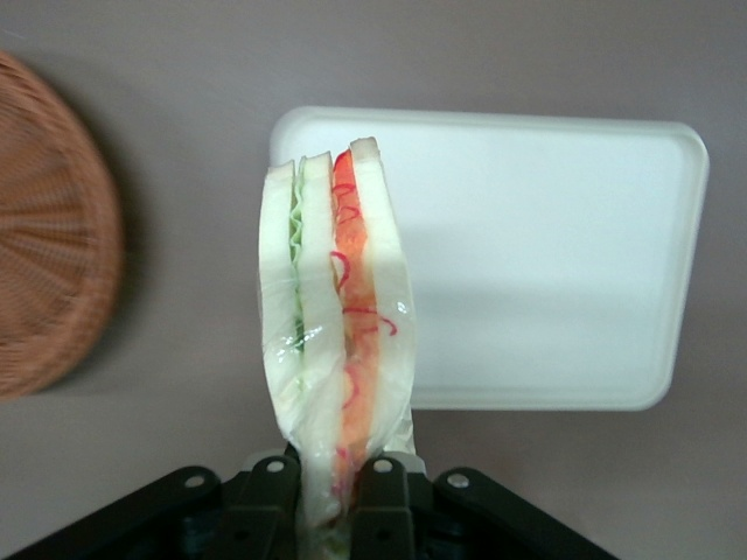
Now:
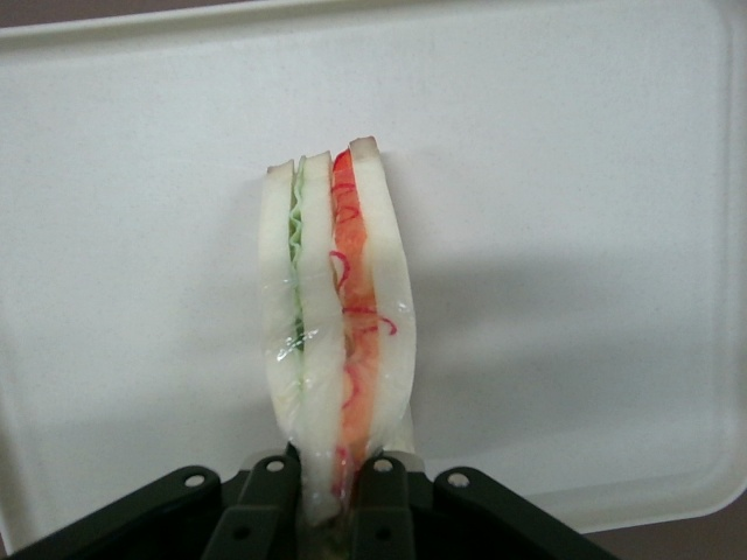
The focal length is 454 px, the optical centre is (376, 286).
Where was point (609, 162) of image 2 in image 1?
[621, 219]
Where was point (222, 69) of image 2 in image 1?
[441, 142]
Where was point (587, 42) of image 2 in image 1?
[621, 158]
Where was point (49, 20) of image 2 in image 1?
[363, 106]
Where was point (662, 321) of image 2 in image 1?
[634, 305]
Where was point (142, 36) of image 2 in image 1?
[406, 120]
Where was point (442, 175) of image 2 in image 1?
[538, 212]
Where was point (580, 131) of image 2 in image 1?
[610, 201]
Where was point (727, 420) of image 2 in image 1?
[658, 363]
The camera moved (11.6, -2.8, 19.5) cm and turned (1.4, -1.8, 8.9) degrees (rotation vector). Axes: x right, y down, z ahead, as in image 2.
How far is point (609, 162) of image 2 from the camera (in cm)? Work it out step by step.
Match in image 1: (621, 219)
Lens distortion: small
Without the rotation = (621, 219) rotated by (-1.4, 1.8, -8.9) degrees = (626, 191)
Disparity in y = 191 - 162 = 29 px
Pixels from centre = 191 - 286 = -95 px
Depth = (focal length * move down - pixels from centre * move ahead) / disparity = (454 * (-2.8) - (-95) * 19.5) / 29 = (-1271.2 - (-1852.5)) / 29 = 581.3 / 29 = 20.0 cm
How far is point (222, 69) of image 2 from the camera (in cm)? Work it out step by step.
Match in image 1: (441, 142)
Lens distortion: small
Without the rotation = (441, 142) rotated by (-1.4, 1.8, -8.9) degrees = (433, 144)
Disparity in x = 433 - 222 = 211 px
Pixels from centre = 433 - 376 = 57 px
Depth = (focal length * move right - pixels from centre * move ahead) / disparity = (454 * 11.6 - 57 * 19.5) / 211 = (5266.4 - 1111.5) / 211 = 4154.9 / 211 = 19.7 cm
